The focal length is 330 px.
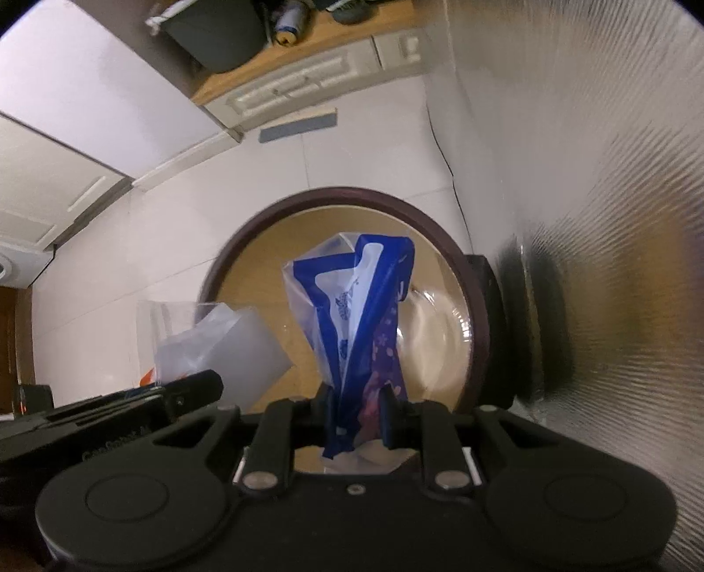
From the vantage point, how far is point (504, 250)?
15.99 inches

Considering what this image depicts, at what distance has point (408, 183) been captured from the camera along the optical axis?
762 millimetres

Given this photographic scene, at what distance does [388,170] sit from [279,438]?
806mm

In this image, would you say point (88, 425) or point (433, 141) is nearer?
point (88, 425)

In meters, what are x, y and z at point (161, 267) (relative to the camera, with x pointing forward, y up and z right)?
(0.949, 0.127, -0.661)

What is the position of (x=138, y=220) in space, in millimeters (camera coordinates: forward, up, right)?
(1007, 323, -833)

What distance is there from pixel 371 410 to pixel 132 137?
107.7 cm

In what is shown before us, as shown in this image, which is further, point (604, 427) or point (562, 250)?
point (562, 250)

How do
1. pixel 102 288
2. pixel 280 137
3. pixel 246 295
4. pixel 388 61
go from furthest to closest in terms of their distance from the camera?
pixel 102 288 > pixel 280 137 > pixel 388 61 > pixel 246 295

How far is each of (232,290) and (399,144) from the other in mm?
667

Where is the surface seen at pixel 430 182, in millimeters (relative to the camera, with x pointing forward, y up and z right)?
(748, 299, 173)

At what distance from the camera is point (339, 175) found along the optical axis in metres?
0.813

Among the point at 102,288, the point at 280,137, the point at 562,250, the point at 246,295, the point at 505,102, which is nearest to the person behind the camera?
the point at 562,250

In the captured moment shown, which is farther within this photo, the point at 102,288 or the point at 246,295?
the point at 102,288

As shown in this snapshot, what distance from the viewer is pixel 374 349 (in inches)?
5.39

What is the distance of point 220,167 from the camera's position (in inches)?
36.25

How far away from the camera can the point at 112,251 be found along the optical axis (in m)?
1.039

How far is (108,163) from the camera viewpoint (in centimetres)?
79.1

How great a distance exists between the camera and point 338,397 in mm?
130

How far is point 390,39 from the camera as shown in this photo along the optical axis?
2.062ft

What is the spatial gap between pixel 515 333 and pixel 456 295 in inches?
9.48

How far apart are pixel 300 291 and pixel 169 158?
3.576ft

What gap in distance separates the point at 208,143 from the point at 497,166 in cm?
90.1
